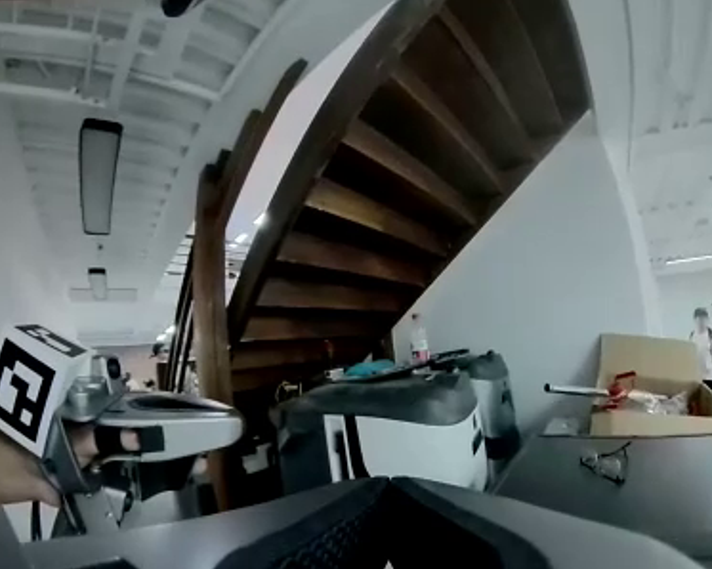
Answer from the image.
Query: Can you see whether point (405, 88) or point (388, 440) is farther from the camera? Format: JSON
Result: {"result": "point (405, 88)"}
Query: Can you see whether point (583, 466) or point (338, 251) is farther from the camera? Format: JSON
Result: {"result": "point (338, 251)"}
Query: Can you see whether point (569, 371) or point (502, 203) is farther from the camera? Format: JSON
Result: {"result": "point (502, 203)"}
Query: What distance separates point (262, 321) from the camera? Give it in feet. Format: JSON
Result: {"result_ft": 5.3}
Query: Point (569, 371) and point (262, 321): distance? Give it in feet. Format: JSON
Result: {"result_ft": 6.1}
